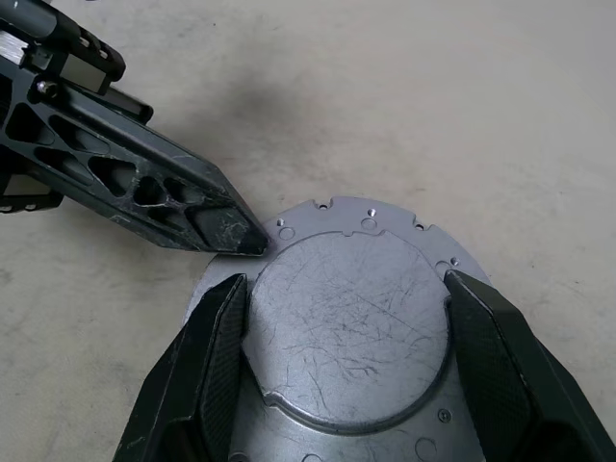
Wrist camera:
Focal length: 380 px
<question>Which is closer to the camera if you compare the spot at (14, 426) and the spot at (541, 222)?
A) the spot at (14, 426)
B) the spot at (541, 222)</question>
<answer>A</answer>
<question>For the round grey metal lid located at (346, 327) and the spot at (118, 321), which is farther from the camera?
A) the round grey metal lid located at (346, 327)
B) the spot at (118, 321)</question>
<answer>B</answer>
<question>Need the farther of the spot at (118, 127) and the spot at (122, 313) from the camera.
A) the spot at (122, 313)
B) the spot at (118, 127)</question>
<answer>A</answer>
<question>Tell me the distance from the viewpoint to the spot at (160, 192).
A) 10.4 centimeters
B) 5.2 centimeters
C) 20.8 centimeters
D) 41.6 centimeters</question>
<answer>A</answer>
<question>Are the camera and the spot at (298, 227) separated by more than 20 centimeters?
A) No
B) Yes</question>
<answer>A</answer>
